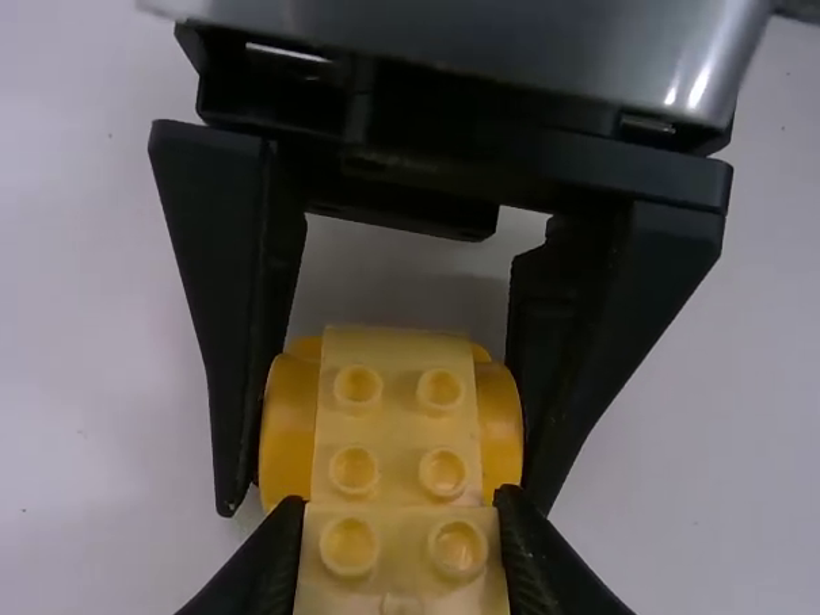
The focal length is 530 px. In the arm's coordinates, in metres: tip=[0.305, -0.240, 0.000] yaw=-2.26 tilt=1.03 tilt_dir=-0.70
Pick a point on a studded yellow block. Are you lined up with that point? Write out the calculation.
Studded yellow block: pixel (400, 570)
Spot straight below the gripper: (400, 522)
Gap right in the picture ≈ -0.001 m
Gap up in the picture ≈ -0.010 m
Picture right, in the arm's axes = (cos(yaw), sin(yaw)) = (cos(-2.26), sin(-2.26)) = (-0.636, -0.772)
Picture up, in the arm's axes = (-sin(yaw), cos(yaw)) = (0.772, -0.636)
Move = gap right × picture right + gap up × picture up = -0.001 × (-0.636, -0.772) + (-0.010) × (0.772, -0.636) = (-0.007, 0.007) m
Goal = tip + move = (0.305, -0.240) + (-0.007, 0.007) = (0.298, -0.233) m
Distance to move = √((-0.007)² + 0.007²) = 0.010 m
Lined up (within 0.02 m)? 0.010 < 0.02, so yes
